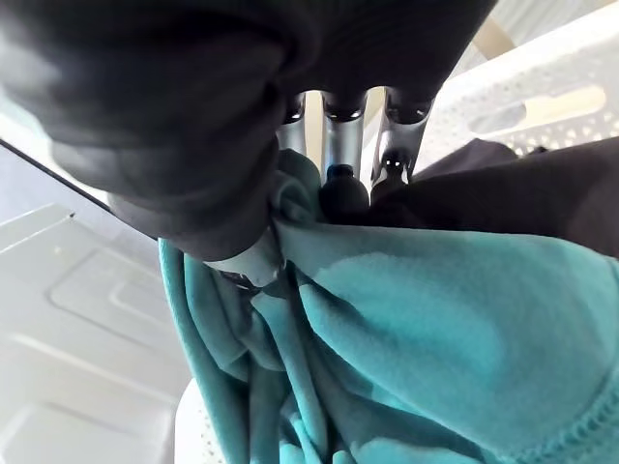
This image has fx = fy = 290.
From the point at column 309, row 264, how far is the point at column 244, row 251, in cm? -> A straight line from the point at column 309, row 264 to the point at column 244, row 251 would be 2.2 centimeters long.
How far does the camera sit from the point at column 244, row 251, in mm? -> Relative to the camera, the point at column 244, row 251 sits at a depth of 74 millimeters.
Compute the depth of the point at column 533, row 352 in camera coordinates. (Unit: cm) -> The point at column 533, row 352 has a depth from the camera of 7.5 centimeters.
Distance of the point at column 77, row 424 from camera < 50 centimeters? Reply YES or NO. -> YES.
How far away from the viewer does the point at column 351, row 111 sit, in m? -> The distance from the camera to the point at column 351, row 111 is 0.089 meters.
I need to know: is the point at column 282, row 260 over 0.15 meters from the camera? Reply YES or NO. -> NO.
